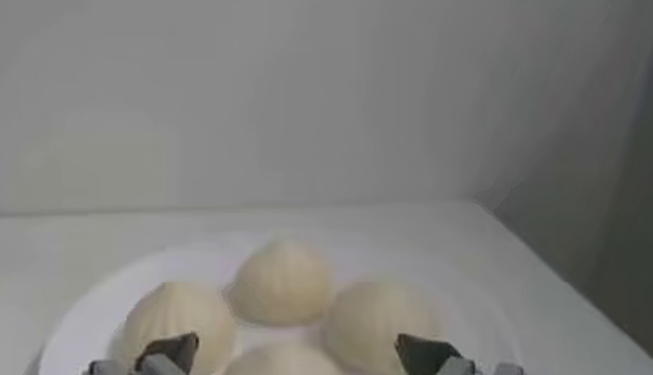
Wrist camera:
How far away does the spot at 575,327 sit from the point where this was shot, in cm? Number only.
50.6
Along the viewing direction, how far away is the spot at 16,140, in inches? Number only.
21.2
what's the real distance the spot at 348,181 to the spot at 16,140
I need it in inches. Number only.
14.3
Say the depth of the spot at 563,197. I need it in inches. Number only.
23.8
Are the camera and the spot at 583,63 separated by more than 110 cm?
no
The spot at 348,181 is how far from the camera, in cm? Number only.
57.9
